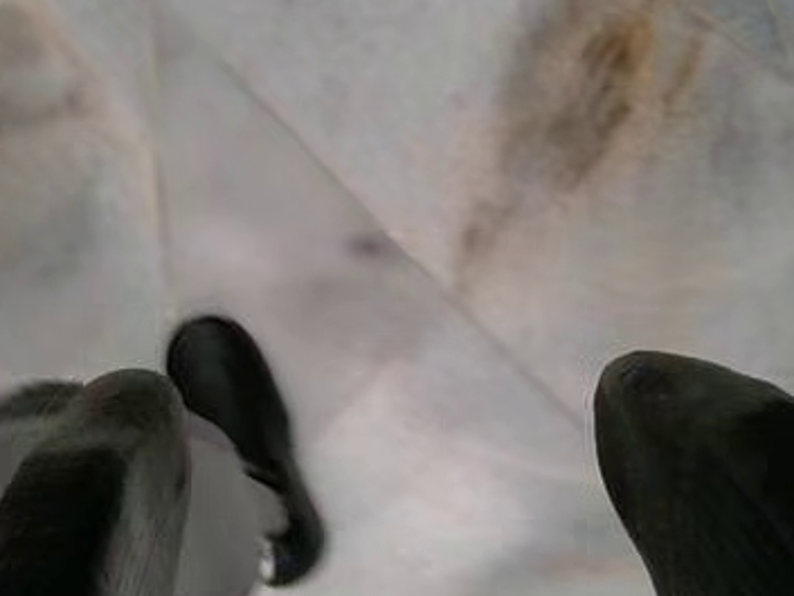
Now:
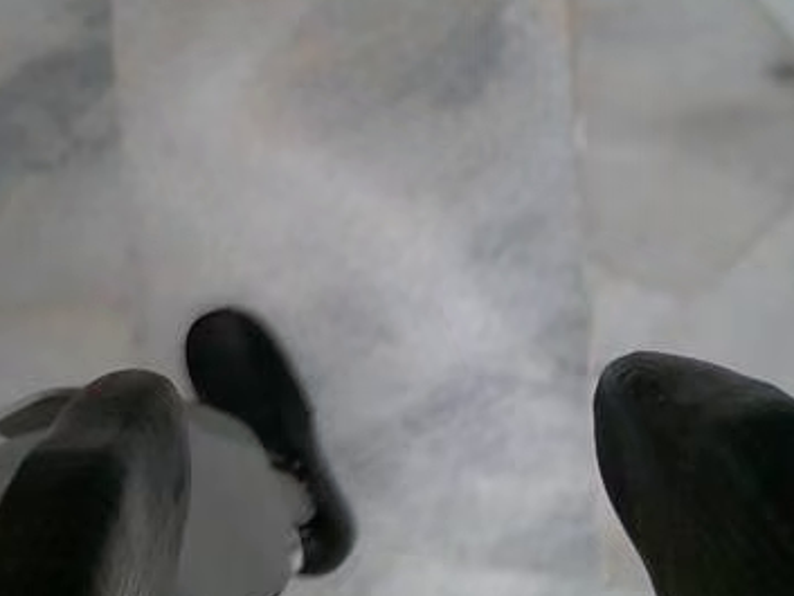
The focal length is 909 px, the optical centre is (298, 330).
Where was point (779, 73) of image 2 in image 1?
[359, 247]
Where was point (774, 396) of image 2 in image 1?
on the gripper
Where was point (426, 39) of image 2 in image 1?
[24, 217]
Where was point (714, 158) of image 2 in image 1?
[302, 329]
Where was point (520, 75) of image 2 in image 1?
[115, 251]
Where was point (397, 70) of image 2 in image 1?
out of view
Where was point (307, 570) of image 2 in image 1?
out of view
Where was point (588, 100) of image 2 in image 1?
[180, 274]
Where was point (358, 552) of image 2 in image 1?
out of view
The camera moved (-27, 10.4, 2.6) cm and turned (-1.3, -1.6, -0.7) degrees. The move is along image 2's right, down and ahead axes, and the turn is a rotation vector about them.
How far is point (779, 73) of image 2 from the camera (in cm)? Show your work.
In image 1: (359, 247)
Lens distortion: small
Without the rotation = (359, 247) rotated by (1.3, 1.6, 0.7) degrees = (386, 227)
Disparity in x = 386 - 779 = -393 px
Pixels from centre = 386 - 298 = 88 px
Depth = (focal length × move right - pixels from centre × move ahead) / disparity = (909 × (-27) - 88 × 2.6) / (-393) = (-24543 - 228.8) / (-393) = -24771.8 / (-393) = 63.0 cm
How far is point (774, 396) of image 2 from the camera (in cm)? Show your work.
In image 1: it moves with the camera, so can't triangulate
Depth ≈ 8.1 cm
